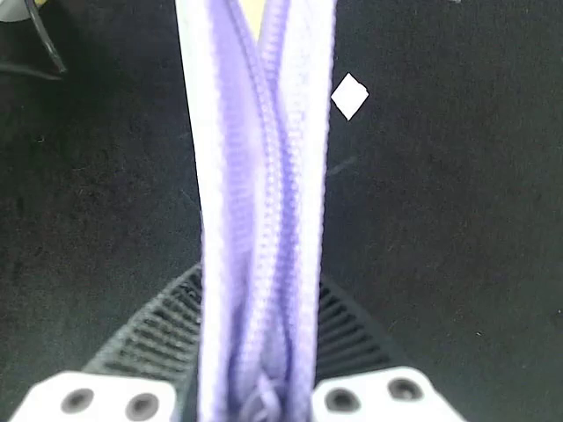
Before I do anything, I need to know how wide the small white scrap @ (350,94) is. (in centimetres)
Roughly 1.9 centimetres.
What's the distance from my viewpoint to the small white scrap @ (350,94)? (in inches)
Roughly 10.6 inches.
